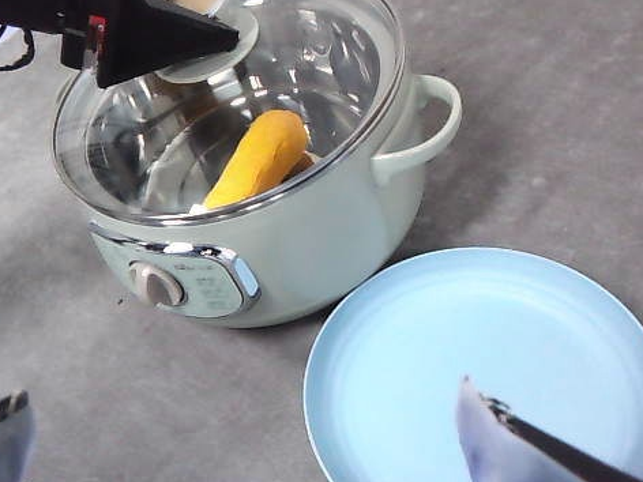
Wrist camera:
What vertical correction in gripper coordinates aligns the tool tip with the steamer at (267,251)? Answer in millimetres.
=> 38 mm down
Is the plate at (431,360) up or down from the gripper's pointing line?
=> down
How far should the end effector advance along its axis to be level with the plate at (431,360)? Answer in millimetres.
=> 238 mm
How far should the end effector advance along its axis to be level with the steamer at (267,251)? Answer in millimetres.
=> 231 mm
